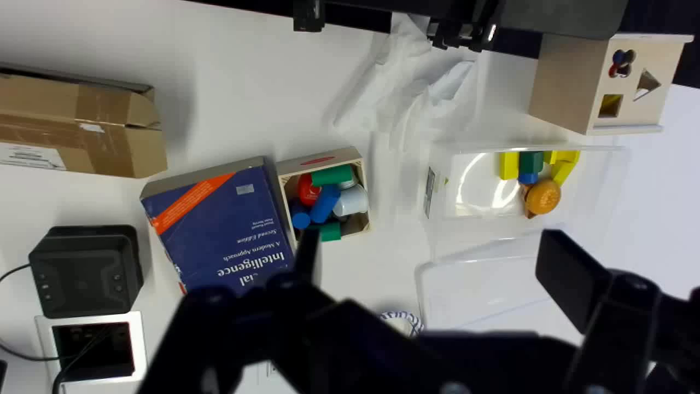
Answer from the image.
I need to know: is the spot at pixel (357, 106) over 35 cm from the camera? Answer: Yes
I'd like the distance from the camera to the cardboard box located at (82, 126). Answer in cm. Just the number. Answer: 48.7
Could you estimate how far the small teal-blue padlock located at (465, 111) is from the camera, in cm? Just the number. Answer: Not in frame
